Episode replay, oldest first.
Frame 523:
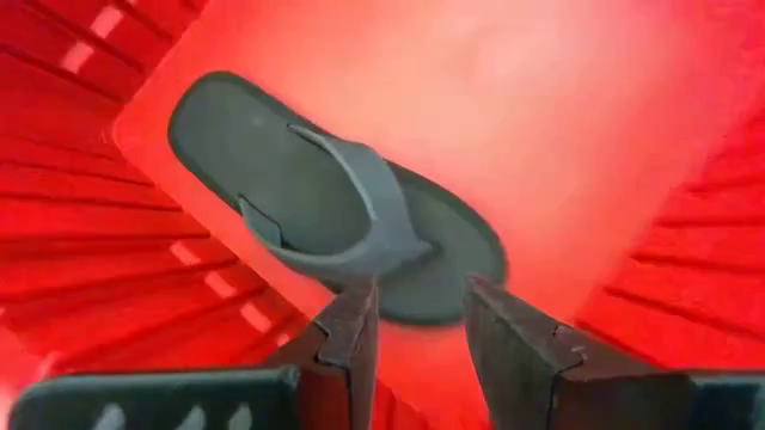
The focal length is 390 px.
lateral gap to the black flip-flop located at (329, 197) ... left by 0.052 meters
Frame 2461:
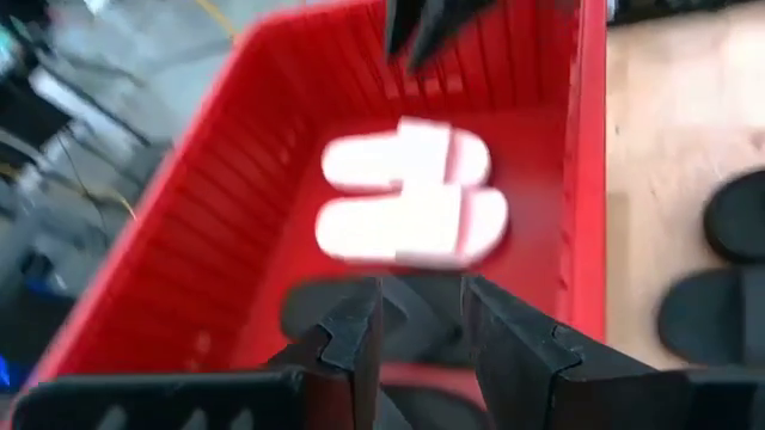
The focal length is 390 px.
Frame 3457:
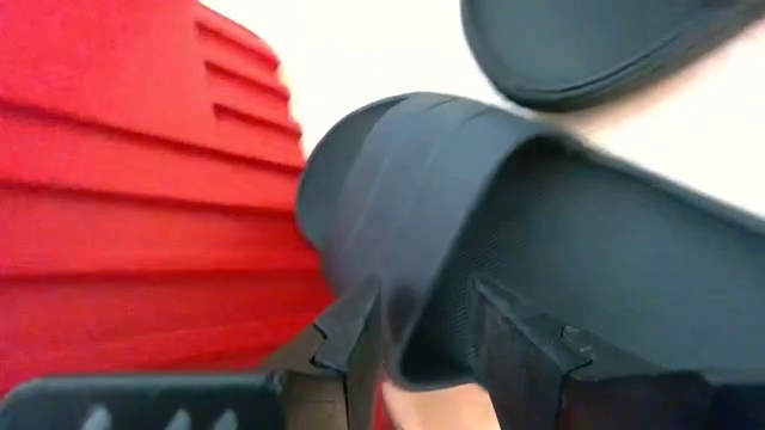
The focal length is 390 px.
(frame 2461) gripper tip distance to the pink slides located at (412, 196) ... 0.379 meters
